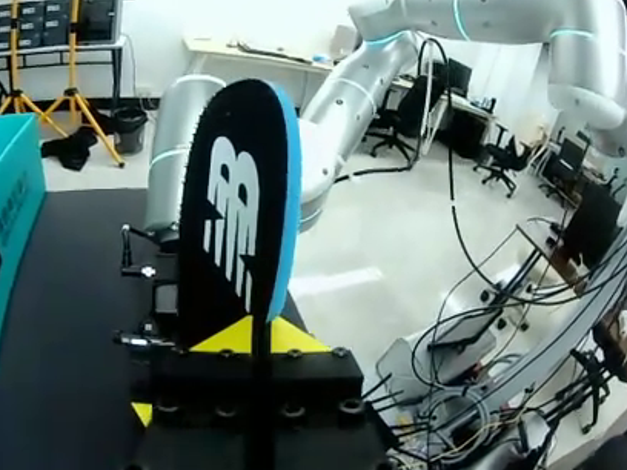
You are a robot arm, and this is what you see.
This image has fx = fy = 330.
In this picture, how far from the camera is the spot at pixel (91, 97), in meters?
2.253 m
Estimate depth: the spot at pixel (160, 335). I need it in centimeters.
27.5 cm
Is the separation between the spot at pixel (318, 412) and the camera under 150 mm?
yes
